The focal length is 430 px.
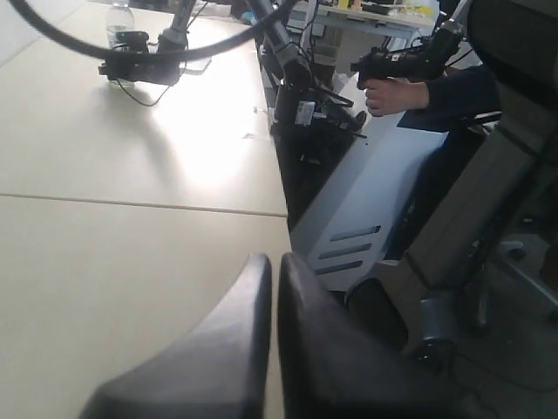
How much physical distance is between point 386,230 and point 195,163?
751 mm

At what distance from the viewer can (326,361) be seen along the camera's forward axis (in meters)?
0.06

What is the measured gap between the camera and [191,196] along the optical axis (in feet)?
2.48

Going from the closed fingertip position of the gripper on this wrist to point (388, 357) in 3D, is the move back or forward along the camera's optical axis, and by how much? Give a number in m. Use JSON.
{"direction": "back", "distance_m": 0.052}

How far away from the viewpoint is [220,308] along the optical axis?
3.34 inches

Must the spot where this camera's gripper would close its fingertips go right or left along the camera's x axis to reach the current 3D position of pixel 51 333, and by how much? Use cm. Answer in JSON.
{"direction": "left", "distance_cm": 26.8}

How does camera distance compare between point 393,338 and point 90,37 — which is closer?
point 393,338

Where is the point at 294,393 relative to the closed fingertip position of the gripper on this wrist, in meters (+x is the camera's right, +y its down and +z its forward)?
(0.001, 0.005, -0.042)

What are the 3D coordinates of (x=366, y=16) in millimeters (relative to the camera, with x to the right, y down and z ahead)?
(426, -827, 2052)

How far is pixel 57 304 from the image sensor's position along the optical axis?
0.55 meters

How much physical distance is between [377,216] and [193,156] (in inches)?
27.16

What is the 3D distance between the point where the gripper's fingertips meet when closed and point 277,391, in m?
0.42

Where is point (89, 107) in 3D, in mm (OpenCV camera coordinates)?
(-415, -184, 961)

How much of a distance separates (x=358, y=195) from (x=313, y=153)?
21.4 cm

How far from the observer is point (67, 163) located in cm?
78.5

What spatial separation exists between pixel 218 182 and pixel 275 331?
703 millimetres

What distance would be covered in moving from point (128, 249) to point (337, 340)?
2.017ft

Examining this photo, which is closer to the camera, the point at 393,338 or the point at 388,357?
the point at 388,357

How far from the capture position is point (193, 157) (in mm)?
862

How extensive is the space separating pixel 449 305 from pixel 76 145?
732 mm

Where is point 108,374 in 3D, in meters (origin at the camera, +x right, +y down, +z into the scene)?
(-0.186, 0.204, 0.481)

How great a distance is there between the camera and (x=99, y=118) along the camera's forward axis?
3.056 feet

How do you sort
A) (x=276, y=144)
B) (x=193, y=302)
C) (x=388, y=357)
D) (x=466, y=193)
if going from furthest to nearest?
1. (x=276, y=144)
2. (x=193, y=302)
3. (x=466, y=193)
4. (x=388, y=357)

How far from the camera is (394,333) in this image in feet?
1.26

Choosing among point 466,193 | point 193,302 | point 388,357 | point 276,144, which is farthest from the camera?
point 276,144

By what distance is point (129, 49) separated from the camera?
0.97m

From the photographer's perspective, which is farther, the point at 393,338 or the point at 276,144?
the point at 276,144
